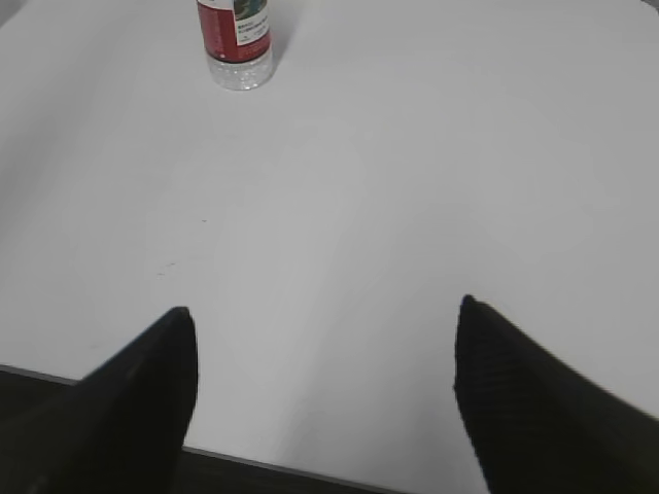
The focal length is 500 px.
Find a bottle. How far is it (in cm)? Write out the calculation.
Position in the image: (234, 25)
Opposite edges: (205, 46), (270, 40)
Size in the image = √((270 - 205)² + (46 - 40)²) = 65 px
Physical size ≈ 5.8 cm
Depth = focal length × physical size / size in the image = 500 × 5.8 / 65 = 44.6 cm
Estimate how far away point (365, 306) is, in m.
0.361
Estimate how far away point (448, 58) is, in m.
0.532
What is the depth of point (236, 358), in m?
0.335
